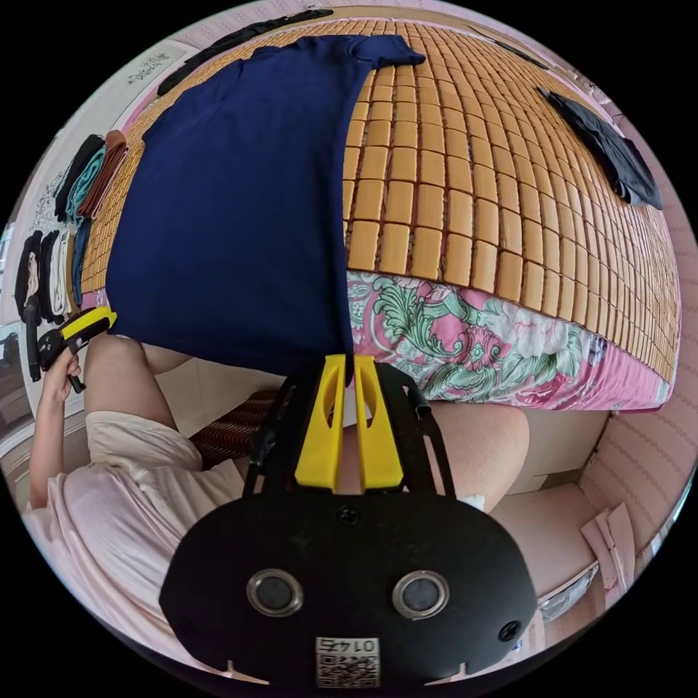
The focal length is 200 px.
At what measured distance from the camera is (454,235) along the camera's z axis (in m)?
0.12

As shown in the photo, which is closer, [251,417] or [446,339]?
[446,339]

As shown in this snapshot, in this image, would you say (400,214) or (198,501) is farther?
(198,501)

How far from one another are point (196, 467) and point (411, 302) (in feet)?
1.28

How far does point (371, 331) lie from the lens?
0.495ft

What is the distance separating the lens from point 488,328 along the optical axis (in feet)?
0.45

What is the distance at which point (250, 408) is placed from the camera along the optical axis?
552 millimetres

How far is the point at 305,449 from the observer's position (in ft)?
0.22

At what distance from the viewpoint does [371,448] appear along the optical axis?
0.07m

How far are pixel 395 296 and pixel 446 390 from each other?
0.316 ft

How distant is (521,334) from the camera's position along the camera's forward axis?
0.430ft

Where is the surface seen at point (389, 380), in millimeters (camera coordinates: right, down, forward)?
(19, 12, 95)

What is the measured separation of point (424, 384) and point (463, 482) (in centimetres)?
9.0

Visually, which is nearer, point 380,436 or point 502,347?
point 380,436

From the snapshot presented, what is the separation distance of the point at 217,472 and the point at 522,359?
42.2 cm

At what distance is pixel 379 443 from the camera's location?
0.07 meters

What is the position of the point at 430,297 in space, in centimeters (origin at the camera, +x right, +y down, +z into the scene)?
(5.8, -4.3, 13.8)

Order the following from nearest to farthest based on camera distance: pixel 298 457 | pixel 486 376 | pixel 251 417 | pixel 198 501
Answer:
pixel 298 457, pixel 486 376, pixel 198 501, pixel 251 417

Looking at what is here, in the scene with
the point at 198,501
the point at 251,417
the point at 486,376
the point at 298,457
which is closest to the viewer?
the point at 298,457

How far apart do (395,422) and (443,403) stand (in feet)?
0.45

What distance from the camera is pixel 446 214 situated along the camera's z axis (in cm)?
11.9

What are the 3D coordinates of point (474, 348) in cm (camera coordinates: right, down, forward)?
(9.6, -0.6, 14.0)

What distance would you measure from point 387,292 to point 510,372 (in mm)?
127
